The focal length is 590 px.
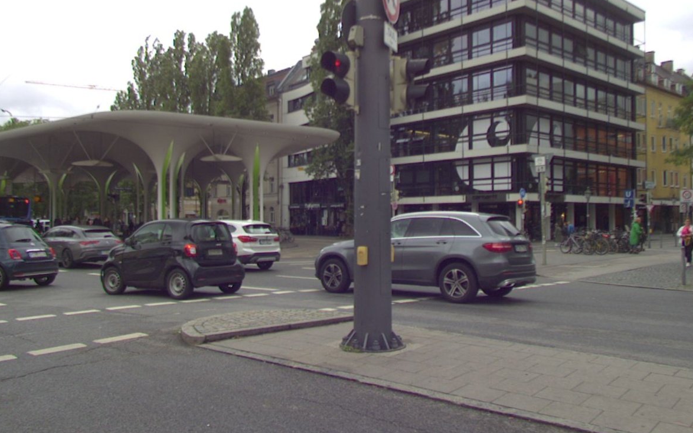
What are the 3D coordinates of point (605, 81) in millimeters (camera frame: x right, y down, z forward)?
(23048, -11777, 53445)

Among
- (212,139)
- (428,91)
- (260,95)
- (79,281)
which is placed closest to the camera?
(428,91)

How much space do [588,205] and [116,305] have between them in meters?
47.0

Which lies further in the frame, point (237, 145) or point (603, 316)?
point (237, 145)

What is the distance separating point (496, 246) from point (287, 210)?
193 ft

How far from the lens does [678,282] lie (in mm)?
15600

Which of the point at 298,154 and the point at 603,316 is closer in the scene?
the point at 603,316

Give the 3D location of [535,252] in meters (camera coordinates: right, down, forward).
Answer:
(3.15, 0.59, 10.04)

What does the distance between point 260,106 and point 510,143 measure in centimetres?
3048

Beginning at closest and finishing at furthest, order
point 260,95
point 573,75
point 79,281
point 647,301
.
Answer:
point 647,301, point 79,281, point 573,75, point 260,95

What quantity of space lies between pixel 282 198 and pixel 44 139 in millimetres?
33231

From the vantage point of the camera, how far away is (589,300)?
1204 cm

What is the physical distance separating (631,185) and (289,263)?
170ft

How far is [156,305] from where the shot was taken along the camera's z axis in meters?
10.8

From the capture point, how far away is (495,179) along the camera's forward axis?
154 feet

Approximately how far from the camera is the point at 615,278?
56.6 feet

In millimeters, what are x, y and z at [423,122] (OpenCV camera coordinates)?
(6617, -7933, 51243)

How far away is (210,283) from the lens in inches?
443

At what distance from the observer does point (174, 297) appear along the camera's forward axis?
36.0 ft

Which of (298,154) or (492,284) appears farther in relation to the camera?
(298,154)

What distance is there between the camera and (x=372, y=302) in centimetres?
1123

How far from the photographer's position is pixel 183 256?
10.9 meters

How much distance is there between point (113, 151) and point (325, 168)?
1780 cm
